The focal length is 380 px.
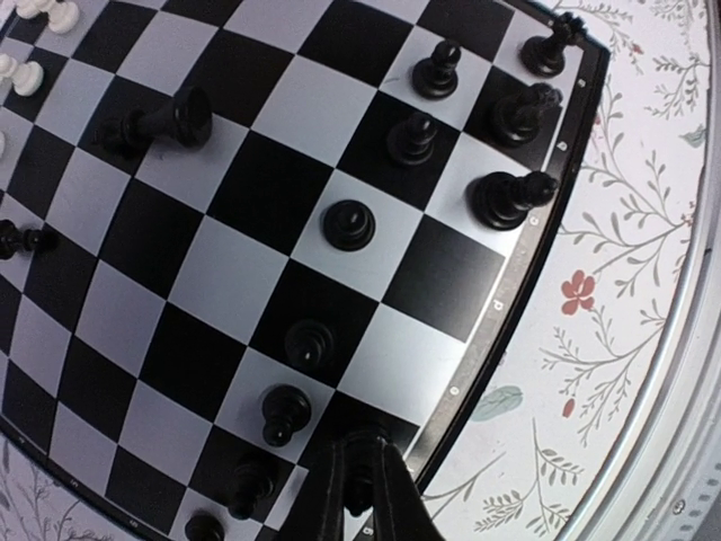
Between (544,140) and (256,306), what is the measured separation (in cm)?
11.4

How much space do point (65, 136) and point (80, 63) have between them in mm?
33

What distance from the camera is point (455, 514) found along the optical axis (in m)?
0.137

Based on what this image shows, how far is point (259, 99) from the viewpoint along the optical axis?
11.8 cm

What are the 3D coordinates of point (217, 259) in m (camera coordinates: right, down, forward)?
(-0.045, -0.002, 0.117)

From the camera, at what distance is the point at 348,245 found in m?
0.113

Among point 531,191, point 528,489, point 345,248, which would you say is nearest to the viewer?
point 531,191

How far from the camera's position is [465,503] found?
0.451 feet

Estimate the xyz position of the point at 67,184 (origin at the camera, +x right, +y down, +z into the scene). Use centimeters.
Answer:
(-11.0, -3.1, 11.5)

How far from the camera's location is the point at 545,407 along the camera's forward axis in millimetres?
139

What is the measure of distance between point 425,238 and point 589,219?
7.8 cm

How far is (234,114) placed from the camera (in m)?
0.118

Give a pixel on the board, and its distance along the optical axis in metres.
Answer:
(442, 257), 0.120 metres

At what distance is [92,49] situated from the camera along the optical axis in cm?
11.5

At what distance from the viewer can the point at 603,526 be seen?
0.459 ft

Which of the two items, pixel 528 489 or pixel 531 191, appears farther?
pixel 528 489

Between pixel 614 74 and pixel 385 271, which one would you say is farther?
pixel 614 74

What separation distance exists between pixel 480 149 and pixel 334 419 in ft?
0.334
